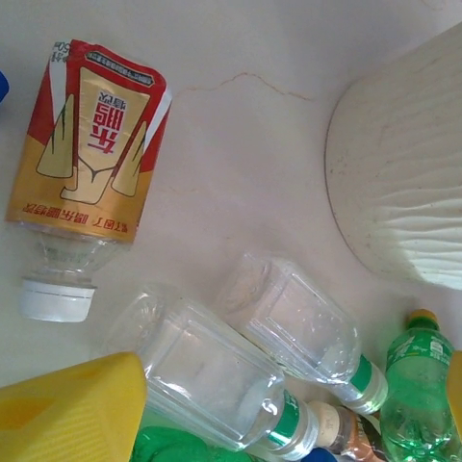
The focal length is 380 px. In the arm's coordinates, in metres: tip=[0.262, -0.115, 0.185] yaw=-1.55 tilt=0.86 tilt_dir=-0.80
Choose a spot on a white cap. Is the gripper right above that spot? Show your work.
White cap: at (45, 302)
Where the gripper would land: (110, 311)
Offset right in the image ≈ -0.039 m
Offset up in the image ≈ 0.010 m
Image right, in the arm's axes = (cos(yaw), sin(yaw)) = (cos(-1.55), sin(-1.55)) = (0.021, -1.000)
Image up, in the arm's axes = (-sin(yaw), cos(yaw)) = (1.000, 0.021)
Move = offset right × image right + offset up × image up = -0.039 × (0.021, -1.000) + 0.010 × (1.000, 0.021) = (0.009, 0.039) m
New position = tip + move = (0.262, -0.115) + (0.009, 0.039) = (0.271, -0.076) m
Distance to move = √(0.009² + 0.039²) = 0.040 m
Lined up (within 0.02 m)? 0.040 ≥ 0.02, so no
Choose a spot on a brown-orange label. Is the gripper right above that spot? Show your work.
Brown-orange label: at (101, 110)
Where the gripper would land: (110, 311)
Offset right in the image ≈ -0.022 m
Offset up in the image ≈ 0.098 m
Image right, in the arm's axes = (cos(yaw), sin(yaw)) = (cos(-1.55), sin(-1.55)) = (0.021, -1.000)
Image up, in the arm's axes = (-sin(yaw), cos(yaw)) = (1.000, 0.021)
Move = offset right × image right + offset up × image up = -0.022 × (0.021, -1.000) + 0.098 × (1.000, 0.021) = (0.098, 0.024) m
New position = tip + move = (0.262, -0.115) + (0.098, 0.024) = (0.360, -0.091) m
Distance to move = √(0.098² + 0.024²) = 0.101 m
Lined up (within 0.02 m)? 0.101 ≥ 0.02, so no
